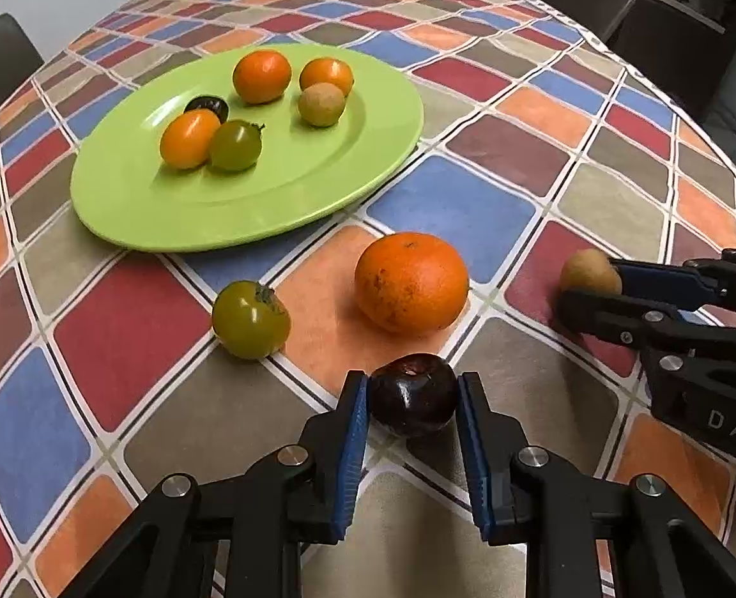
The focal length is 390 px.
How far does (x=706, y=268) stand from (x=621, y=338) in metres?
0.057

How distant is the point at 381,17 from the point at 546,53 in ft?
0.645

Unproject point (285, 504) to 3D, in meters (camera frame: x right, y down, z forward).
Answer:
(-0.017, 0.040, 0.069)

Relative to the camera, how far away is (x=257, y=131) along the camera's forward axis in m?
0.189

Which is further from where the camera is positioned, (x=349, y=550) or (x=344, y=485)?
(x=349, y=550)

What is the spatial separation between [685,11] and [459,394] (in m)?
2.495

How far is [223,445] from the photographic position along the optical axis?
0.125 m

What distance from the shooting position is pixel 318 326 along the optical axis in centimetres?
15.2

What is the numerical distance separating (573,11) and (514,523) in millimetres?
746

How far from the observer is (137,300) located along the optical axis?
156mm

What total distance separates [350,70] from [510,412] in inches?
8.72

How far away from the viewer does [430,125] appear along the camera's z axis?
23.4cm

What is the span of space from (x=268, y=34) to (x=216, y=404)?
378mm

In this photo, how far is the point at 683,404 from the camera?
75mm

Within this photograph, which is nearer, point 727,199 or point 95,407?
point 95,407

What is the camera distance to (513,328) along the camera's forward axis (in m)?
0.153

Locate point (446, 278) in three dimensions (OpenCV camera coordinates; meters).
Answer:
(0.026, -0.007, 0.130)

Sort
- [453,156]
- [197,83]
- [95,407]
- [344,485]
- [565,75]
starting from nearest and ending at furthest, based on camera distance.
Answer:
[344,485]
[95,407]
[453,156]
[197,83]
[565,75]

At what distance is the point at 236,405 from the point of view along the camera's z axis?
134 millimetres

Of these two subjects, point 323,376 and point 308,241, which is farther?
point 308,241

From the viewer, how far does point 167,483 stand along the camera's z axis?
0.069m

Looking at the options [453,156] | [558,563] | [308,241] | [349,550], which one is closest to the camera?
[558,563]

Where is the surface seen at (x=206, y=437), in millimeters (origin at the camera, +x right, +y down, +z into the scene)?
(-58, 49, 126)
